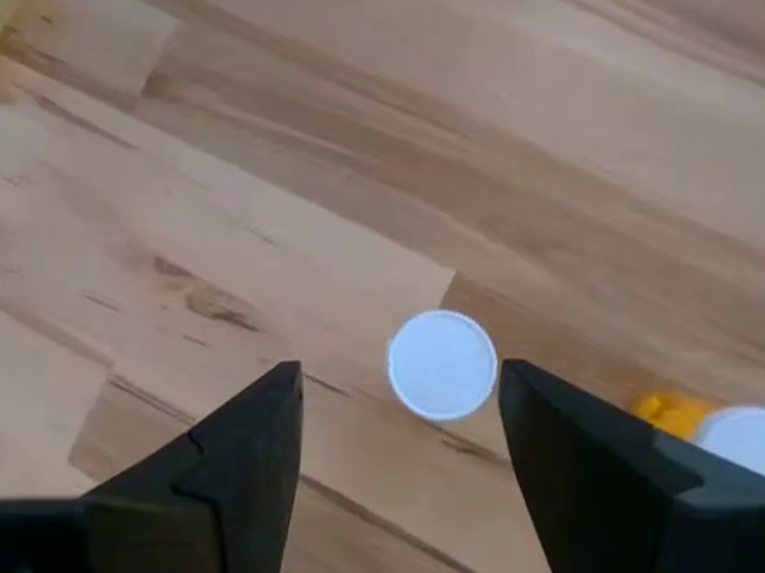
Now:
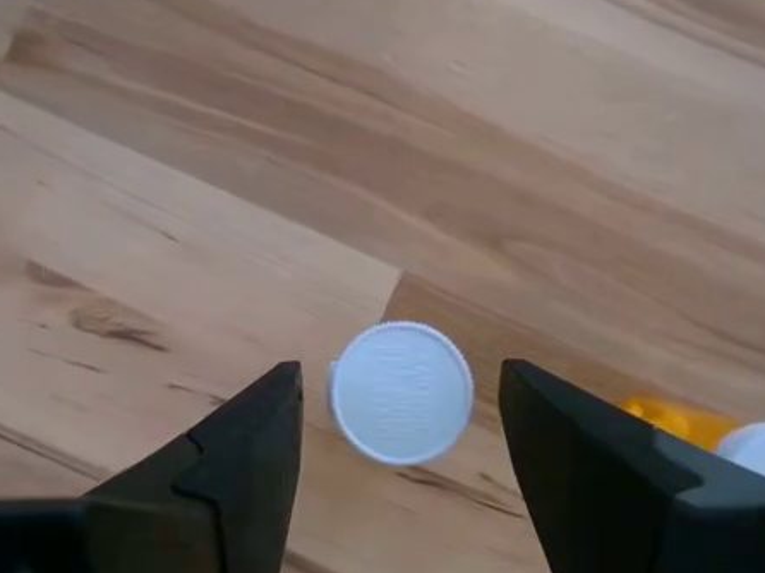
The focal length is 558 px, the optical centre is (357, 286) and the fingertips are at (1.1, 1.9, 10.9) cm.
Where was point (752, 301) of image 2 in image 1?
out of view
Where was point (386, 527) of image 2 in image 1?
[434, 488]
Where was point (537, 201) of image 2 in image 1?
[577, 216]
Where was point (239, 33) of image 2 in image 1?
[328, 72]
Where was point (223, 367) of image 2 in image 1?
[301, 346]
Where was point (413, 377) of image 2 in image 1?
[448, 353]
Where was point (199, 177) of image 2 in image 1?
[291, 190]
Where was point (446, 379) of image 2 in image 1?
[474, 356]
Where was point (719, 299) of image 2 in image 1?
[742, 308]
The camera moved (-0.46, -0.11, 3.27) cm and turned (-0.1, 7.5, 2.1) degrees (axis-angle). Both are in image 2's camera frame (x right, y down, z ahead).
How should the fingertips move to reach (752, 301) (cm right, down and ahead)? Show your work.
In image 1: out of view, so can't triangulate
Estimated depth: about 16.0 cm
Right of the camera = (x - centre x) * depth / focal length = (752 - 357) * 16.0 / 558 = 11.3 cm
Down from the camera = (y - centre y) * depth / focal length = (301 - 286) * 16.0 / 558 = 0.4 cm
From the fingertips = (right, down, depth) - fingertips = (11.3, 0.4, 16.0) - (1.1, 1.9, 10.9) = (10.2, -1.5, 5.1) cm
Is that point where the fingertips would close? no
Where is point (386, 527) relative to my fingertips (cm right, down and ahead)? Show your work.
In image 1: (434, 488)
Lens distortion: small
With the camera's turn undone = (434, 488) rotated by (0.1, -7.5, -2.1) degrees = (368, 483)
Disparity in y = 483 - 527 = -44 px
Pixels from centre = 483 - 286 = 197 px
Depth = (focal length * move down - pixels from centre * move ahead) / disparity = (558 * (-0.11) - 197 * 3.27) / (-44) = (-61.38 - 644.19) / (-44) = -705.57 / (-44) = 16.0 cm
Right of the camera = (x - centre x) * depth / focal length = (386 - 357) * 16.0 / 558 = 0.8 cm
Down from the camera = (y - centre y) * depth / focal length = (527 - 286) * 16.0 / 558 = 6.9 cm
From the fingertips = (right, down, depth) - fingertips = (0.8, 6.9, 16.0) - (1.1, 1.9, 10.9) = (-0.3, 5.0, 5.1) cm
Is that point where the fingertips would close? no
